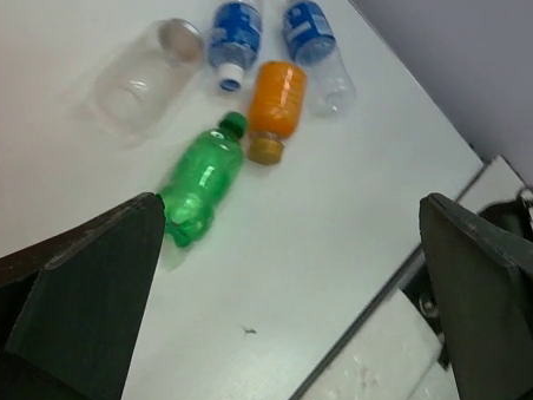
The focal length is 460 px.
(1) Is the Euclidean distance from the gripper fingertips to the green bottle near [205, 171] greater than 50 cm?
A: Yes
B: No
Solution: B: No
(2) Which way must the orange bottle near [281, 82] move, left or right in the image, to line up with the gripper?
A: right
B: left
Solution: A: right
(3) If the robot picked up the green bottle near [205, 171], which way would it have to carry it in the image to reach the orange bottle near [281, 82], down or up?
A: down
B: up
Solution: B: up
